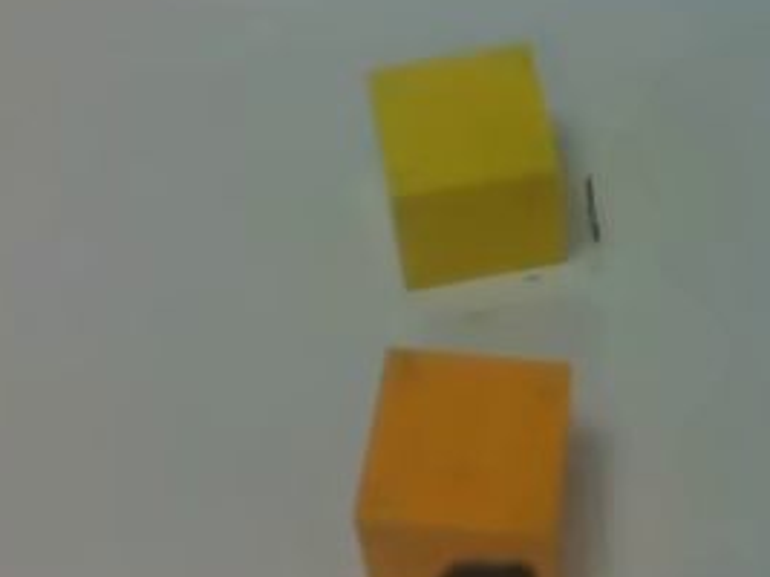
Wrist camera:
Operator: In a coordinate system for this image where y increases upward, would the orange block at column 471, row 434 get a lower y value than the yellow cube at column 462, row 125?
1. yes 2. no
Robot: 1. yes
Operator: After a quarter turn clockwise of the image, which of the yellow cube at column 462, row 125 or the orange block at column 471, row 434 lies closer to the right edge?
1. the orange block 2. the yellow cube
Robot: 2. the yellow cube
